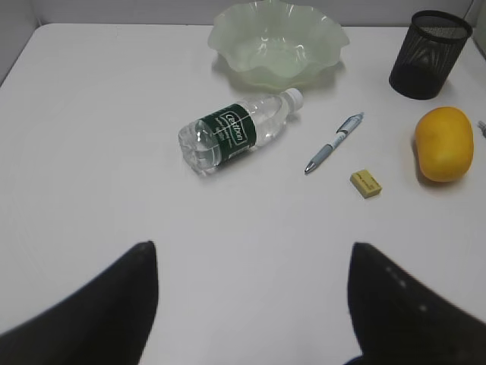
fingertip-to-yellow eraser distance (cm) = 35.1
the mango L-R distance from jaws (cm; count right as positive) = 23.0
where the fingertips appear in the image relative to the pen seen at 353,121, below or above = below
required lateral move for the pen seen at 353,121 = right
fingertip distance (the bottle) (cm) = 33.5
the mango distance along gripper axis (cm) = 32.2
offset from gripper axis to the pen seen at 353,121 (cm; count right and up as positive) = 14.6, -4.8
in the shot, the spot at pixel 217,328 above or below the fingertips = below
